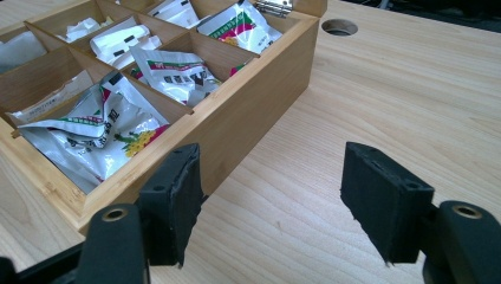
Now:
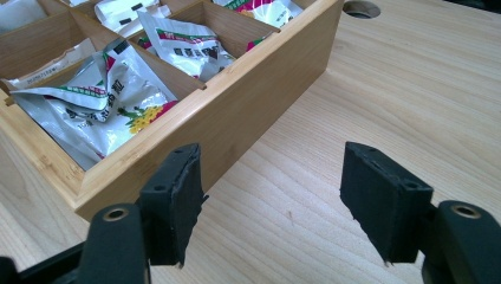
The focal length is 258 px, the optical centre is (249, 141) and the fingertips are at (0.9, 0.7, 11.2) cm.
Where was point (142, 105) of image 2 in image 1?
[136, 130]
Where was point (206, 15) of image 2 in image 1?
[193, 44]
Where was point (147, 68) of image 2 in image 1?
[140, 96]
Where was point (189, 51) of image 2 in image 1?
[178, 78]
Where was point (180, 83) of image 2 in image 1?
[170, 109]
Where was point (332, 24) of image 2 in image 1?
[310, 46]
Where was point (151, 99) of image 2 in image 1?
[145, 125]
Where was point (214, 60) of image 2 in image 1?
[200, 87]
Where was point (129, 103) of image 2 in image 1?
[125, 129]
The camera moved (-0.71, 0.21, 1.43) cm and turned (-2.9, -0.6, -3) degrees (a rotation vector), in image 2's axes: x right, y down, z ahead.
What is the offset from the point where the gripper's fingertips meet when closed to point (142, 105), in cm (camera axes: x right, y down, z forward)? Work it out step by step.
Same point in image 1: (136, 130)
Lens distortion: small
Corrected for the turn = (136, 130) rotated by (2.9, 0.6, 3) degrees = (140, 111)
Disparity in y = 111 - 105 = 6 px, too small to triangulate
Depth by eye ~ 15.4 cm
Right of the camera = (x - centre x) * depth / focal length = (142 - 249) * 15.4 / 258 = -6.4 cm
Down from the camera = (y - centre y) * depth / focal length = (105 - 141) * 15.4 / 258 = -2.1 cm
From the fingertips = (right, down, depth) - fingertips = (-6.4, -2.1, 15.4) - (0.9, 0.7, 11.2) = (-7.3, -2.8, 4.2) cm
If I closed now, would that point be between the fingertips? no
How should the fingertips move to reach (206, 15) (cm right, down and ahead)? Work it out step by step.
Same point in image 1: (193, 44)
Lens distortion: small
Corrected for the turn = (193, 44) rotated by (2.9, 0.6, 3) degrees = (200, 26)
Disparity in y = 26 - 15 = 11 px
Pixels from centre = 26 - 141 = -115 px
Depth = (focal length * move down - pixels from centre * move ahead) / disparity = (258 * 0.21 - (-115) * 1.43) / 11 = (54.18 - (-164.45)) / 11 = 218.63 / 11 = 19.9 cm
Right of the camera = (x - centre x) * depth / focal length = (206 - 249) * 19.9 / 258 = -3.3 cm
Down from the camera = (y - centre y) * depth / focal length = (15 - 141) * 19.9 / 258 = -9.7 cm
From the fingertips = (right, down, depth) - fingertips = (-3.3, -9.7, 19.9) - (0.9, 0.7, 11.2) = (-4.2, -10.4, 8.7) cm
If I closed now, would that point be between the fingertips? no
